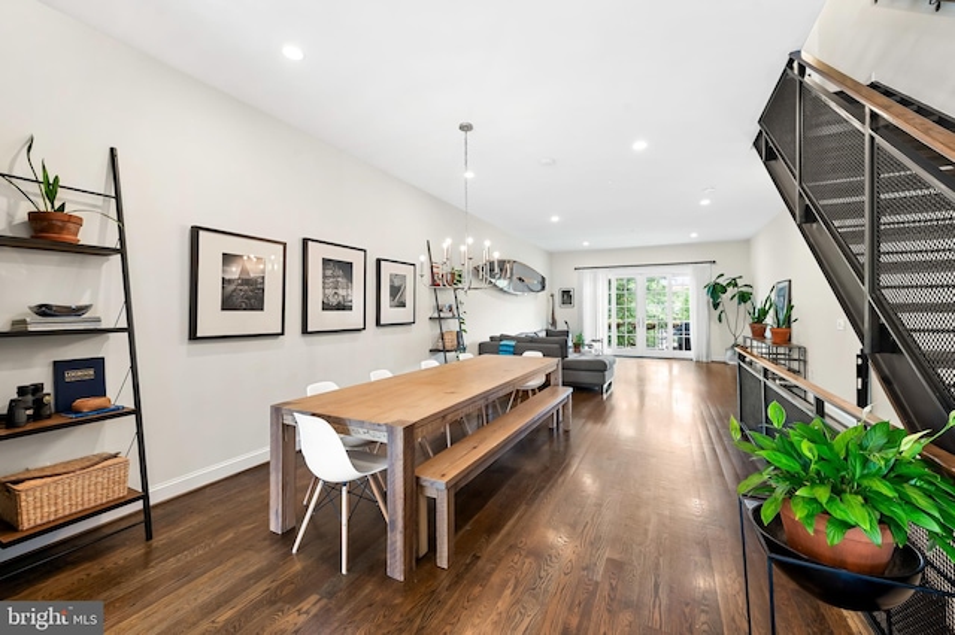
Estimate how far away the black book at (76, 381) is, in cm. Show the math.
Edge pixels: (71, 359), (71, 411)
True size ≈ 28.8 cm
Size in pixels = 411 − 359 = 52 px
Focal length ≈ 400 px
Depth = focal length × true size / size in pixels = 400 × 28.8 / 52 = 221.5 cm
